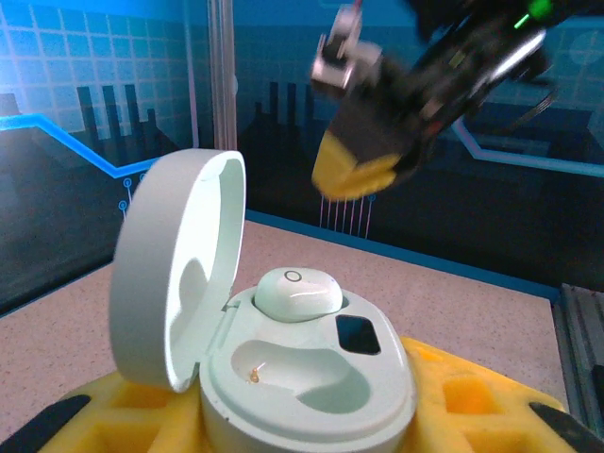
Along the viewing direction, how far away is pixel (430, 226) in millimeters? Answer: Roughly 724 mm.
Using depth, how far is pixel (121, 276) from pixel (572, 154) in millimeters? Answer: Roughly 699 mm.
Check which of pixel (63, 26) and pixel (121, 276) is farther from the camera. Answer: Pixel (63, 26).
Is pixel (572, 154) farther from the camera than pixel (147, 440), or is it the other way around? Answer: Pixel (572, 154).
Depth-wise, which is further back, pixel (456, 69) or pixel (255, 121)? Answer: Pixel (255, 121).
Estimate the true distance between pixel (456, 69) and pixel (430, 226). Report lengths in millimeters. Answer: Roughly 493 mm.
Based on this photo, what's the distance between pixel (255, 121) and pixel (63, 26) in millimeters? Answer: Roughly 389 mm.
